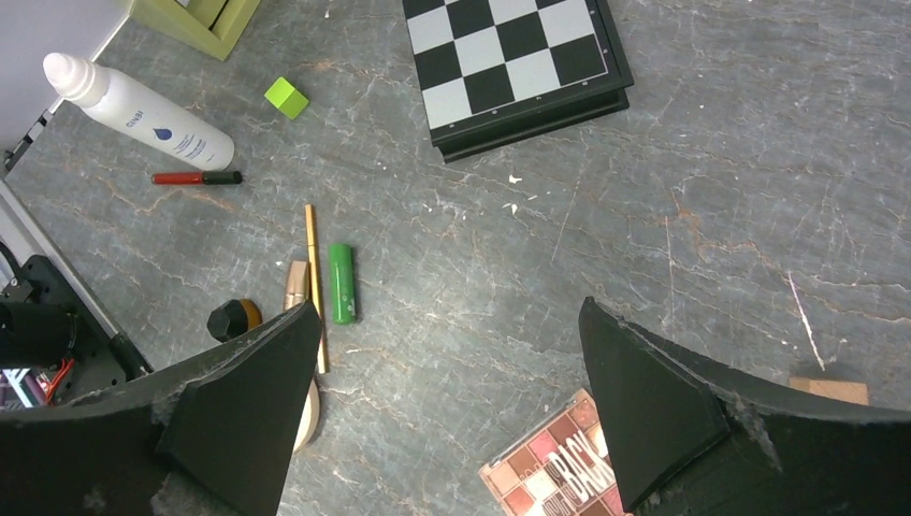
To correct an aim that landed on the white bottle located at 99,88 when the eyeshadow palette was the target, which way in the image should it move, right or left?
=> right
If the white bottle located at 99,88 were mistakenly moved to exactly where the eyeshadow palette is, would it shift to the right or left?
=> right
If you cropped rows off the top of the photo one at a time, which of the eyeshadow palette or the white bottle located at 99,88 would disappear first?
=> the white bottle
